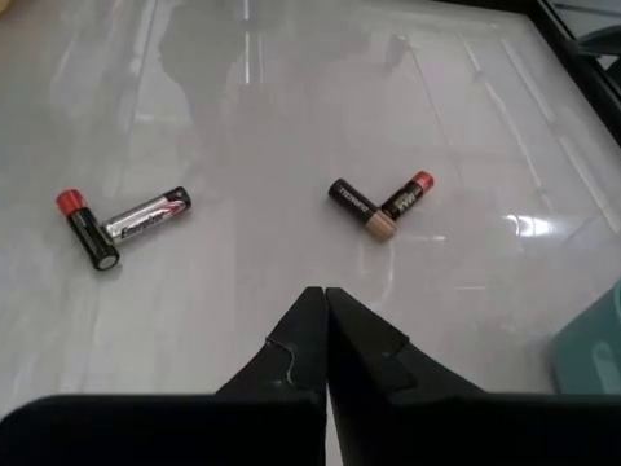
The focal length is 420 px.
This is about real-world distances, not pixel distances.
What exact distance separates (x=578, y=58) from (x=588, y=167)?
0.498ft

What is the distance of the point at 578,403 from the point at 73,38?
38.6 cm

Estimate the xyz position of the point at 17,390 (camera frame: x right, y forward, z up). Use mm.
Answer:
(-129, 174, -69)

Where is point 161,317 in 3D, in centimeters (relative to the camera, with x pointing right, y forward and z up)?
(-7.6, 20.7, -4.3)

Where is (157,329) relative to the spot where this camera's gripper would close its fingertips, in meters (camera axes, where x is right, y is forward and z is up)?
(-0.080, 0.094, -0.029)

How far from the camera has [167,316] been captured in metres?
0.208

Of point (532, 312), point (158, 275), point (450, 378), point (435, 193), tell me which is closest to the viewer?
point (450, 378)

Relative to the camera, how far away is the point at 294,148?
29.7 cm

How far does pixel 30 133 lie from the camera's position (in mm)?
254

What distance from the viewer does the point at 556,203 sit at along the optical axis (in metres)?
0.322

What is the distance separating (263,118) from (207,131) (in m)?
0.044

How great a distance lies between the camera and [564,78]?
0.433 m

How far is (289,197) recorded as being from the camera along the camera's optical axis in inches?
10.64

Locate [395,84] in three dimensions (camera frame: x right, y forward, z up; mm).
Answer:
(72, 366, 127)

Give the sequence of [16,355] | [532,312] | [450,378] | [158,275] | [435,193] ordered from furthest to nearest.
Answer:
[435,193], [532,312], [158,275], [16,355], [450,378]

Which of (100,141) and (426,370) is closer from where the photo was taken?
(426,370)

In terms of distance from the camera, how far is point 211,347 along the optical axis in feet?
0.671

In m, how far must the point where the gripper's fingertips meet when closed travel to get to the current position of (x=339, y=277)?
0.136

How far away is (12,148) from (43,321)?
0.122 m

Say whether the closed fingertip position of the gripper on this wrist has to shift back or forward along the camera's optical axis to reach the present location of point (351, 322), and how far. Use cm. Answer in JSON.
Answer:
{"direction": "back", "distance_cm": 2.5}

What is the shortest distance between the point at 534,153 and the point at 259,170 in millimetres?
229

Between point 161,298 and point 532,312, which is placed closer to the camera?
point 161,298

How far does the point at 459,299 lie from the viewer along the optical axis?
254 millimetres

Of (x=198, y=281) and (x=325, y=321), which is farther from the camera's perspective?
(x=198, y=281)

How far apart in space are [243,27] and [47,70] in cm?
16.7

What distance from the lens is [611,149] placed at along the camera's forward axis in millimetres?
377

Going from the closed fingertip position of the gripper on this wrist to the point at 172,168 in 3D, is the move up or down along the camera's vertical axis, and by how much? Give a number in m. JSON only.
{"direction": "up", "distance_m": 0.060}
